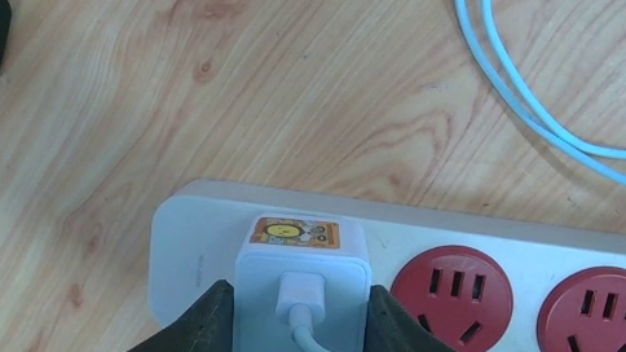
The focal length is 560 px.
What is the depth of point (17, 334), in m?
0.214
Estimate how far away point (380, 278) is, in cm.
16.8
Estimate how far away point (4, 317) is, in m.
0.212
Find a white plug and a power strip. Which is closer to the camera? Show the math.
White plug: pixel (304, 264), depth: about 13.1 cm
Power strip: pixel (205, 216), depth: about 16.9 cm
Compare the depths: 13.1 < 16.9
Closer: white plug
